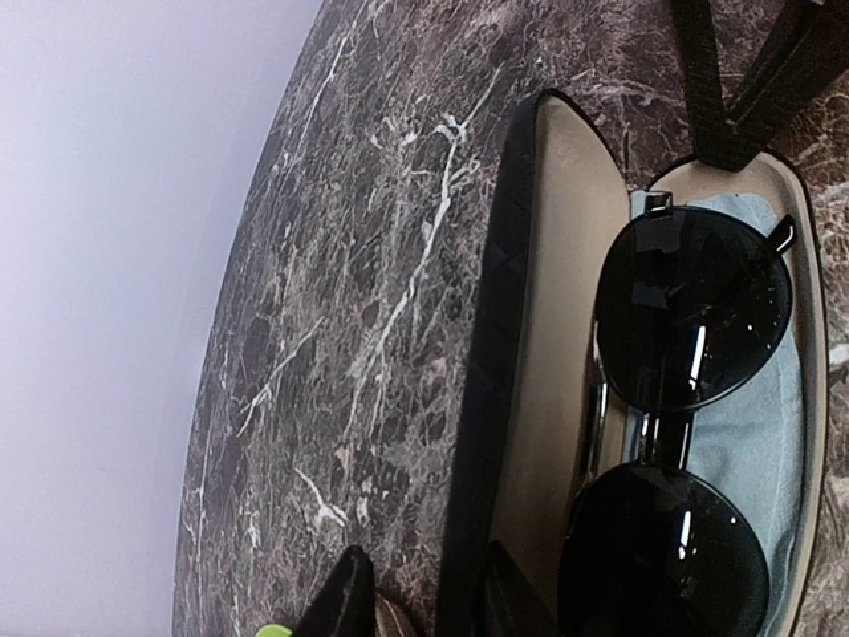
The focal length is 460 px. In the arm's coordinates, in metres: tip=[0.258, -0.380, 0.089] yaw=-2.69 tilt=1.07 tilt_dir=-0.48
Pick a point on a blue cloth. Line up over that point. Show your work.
Blue cloth: at (747, 450)
Going straight down, the gripper lands at: (584, 525)
Offset right in the image ≈ 0.061 m
Offset up in the image ≈ 0.017 m
Image right, in the arm's axes = (cos(yaw), sin(yaw)) = (cos(-2.69), sin(-2.69)) = (-0.900, -0.436)
Image up, in the arm's axes = (-sin(yaw), cos(yaw)) = (0.436, -0.900)
Move = offset right × image right + offset up × image up = 0.061 × (-0.900, -0.436) + 0.017 × (0.436, -0.900) = (-0.047, -0.042) m
Goal = tip + move = (0.258, -0.380) + (-0.047, -0.042) = (0.211, -0.422) m
Length of the move = √((-0.047)² + (-0.042)²) = 0.063 m
Lined up to begin with (within 0.02 m)? 0.063 ≥ 0.02, so no
